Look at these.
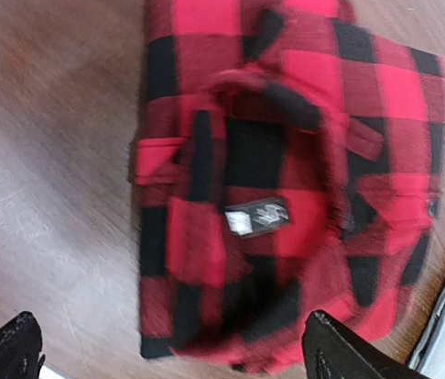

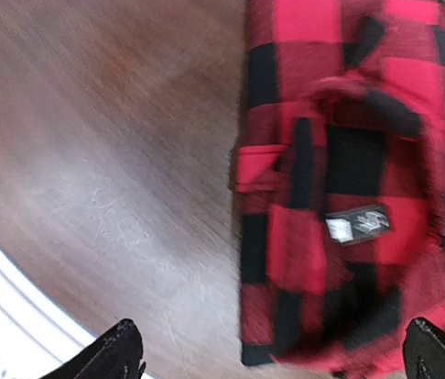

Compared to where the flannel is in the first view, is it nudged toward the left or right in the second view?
right
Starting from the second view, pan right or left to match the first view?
right
